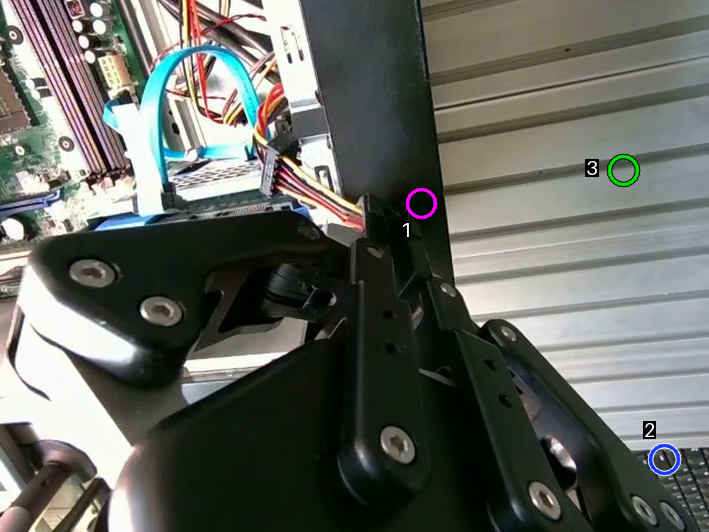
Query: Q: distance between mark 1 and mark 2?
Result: Roughly 22.0 inches
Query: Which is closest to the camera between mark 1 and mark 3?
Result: Mark 1
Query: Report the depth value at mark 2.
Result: Roughly 20.3 inches
